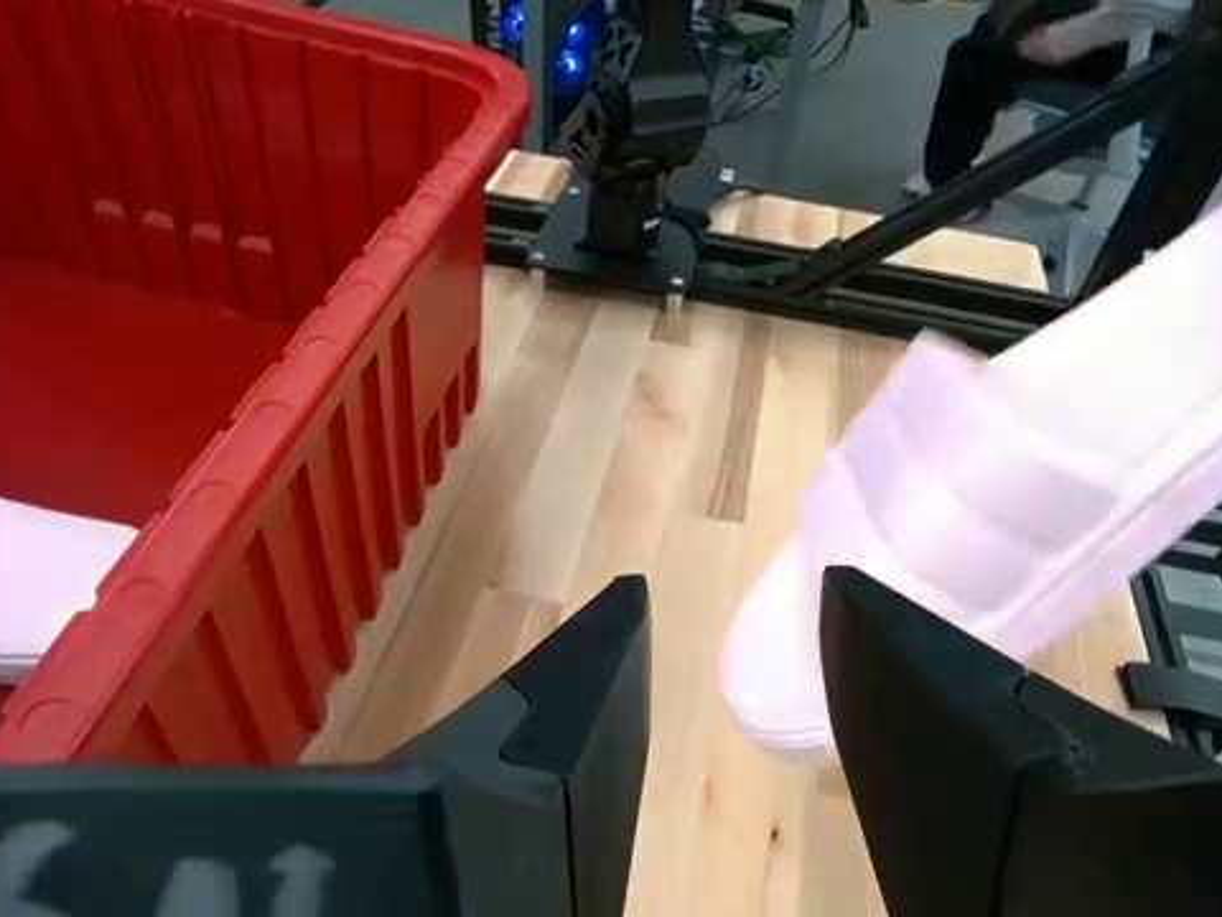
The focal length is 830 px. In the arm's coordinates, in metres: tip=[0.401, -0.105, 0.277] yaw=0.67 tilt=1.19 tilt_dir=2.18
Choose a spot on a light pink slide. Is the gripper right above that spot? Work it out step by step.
Light pink slide: pixel (1218, 322)
Going straight down, the gripper lands: below the picture
Gap right in the picture ≈ 0.164 m
Gap up in the picture ≈ 0.147 m
Picture right, in the arm's axes = (cos(yaw), sin(yaw)) = (cos(0.67), sin(0.67)) = (0.784, 0.621)
Picture up, in the arm's axes = (-sin(yaw), cos(yaw)) = (-0.621, 0.784)
Move = gap right × picture right + gap up × picture up = 0.164 × (0.784, 0.621) + 0.147 × (-0.621, 0.784) = (0.037, 0.217) m
Goal = tip + move = (0.401, -0.105) + (0.037, 0.217) = (0.438, 0.112) m
Distance to move = √(0.037² + 0.217²) = 0.220 m
Lined up (within 0.02 m)? 0.220 ≥ 0.02, so no
